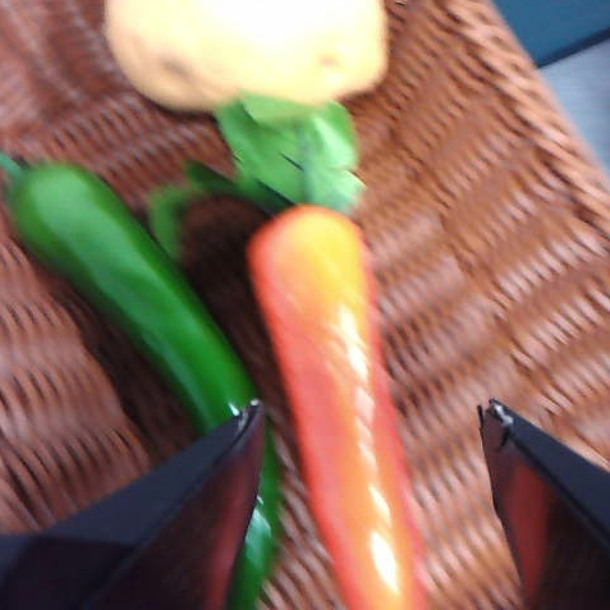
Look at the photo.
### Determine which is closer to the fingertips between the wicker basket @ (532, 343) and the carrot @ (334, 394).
the carrot

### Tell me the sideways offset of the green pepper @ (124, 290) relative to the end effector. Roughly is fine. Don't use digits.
eight centimetres left

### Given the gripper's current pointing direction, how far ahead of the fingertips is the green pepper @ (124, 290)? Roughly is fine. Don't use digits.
six centimetres

